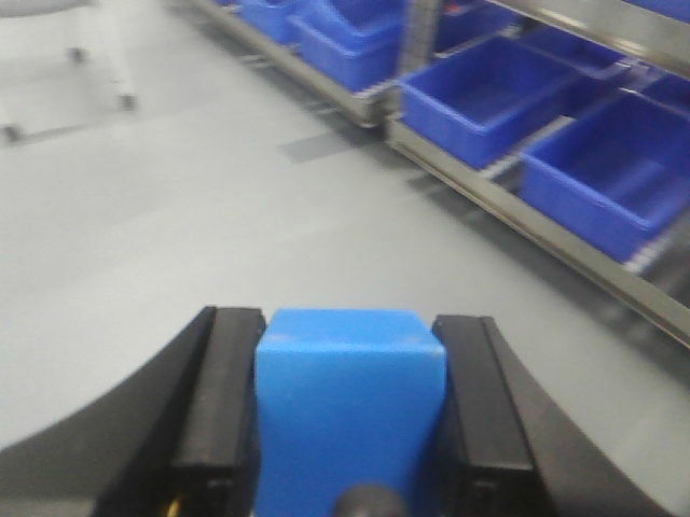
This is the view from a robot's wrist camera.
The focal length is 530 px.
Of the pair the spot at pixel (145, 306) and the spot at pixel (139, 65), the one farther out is the spot at pixel (139, 65).
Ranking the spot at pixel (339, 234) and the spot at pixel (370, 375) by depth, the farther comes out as the spot at pixel (339, 234).
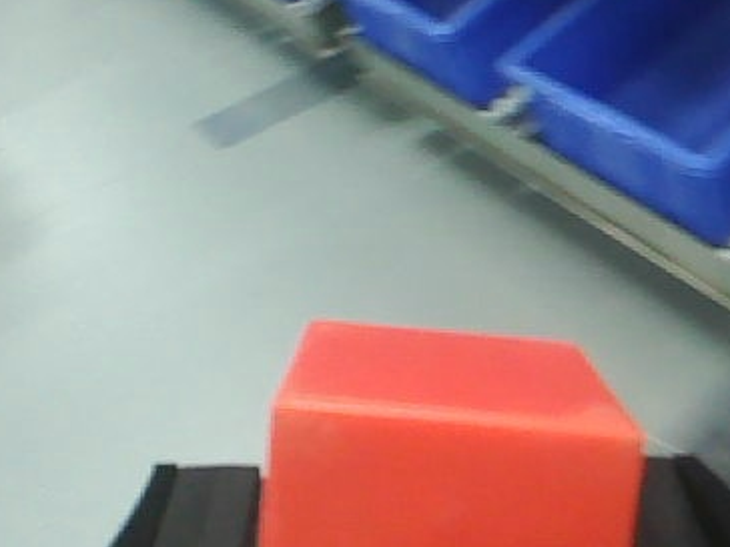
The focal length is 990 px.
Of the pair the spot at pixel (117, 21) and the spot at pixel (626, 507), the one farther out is the spot at pixel (117, 21).
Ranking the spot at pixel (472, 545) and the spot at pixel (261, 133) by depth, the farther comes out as the spot at pixel (261, 133).
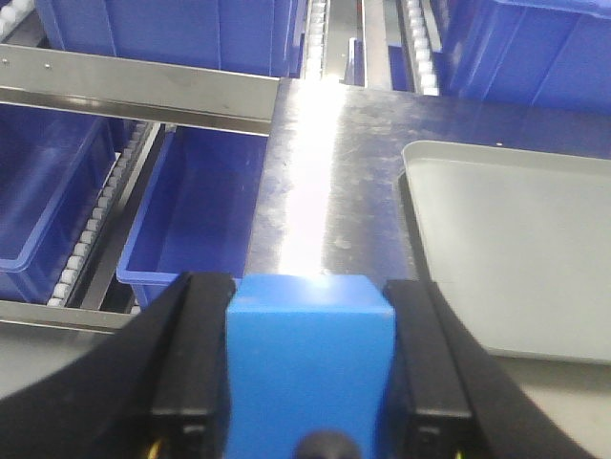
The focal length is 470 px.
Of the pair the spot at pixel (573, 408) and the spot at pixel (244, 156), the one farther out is the spot at pixel (244, 156).
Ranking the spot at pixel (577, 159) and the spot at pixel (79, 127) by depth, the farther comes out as the spot at pixel (79, 127).
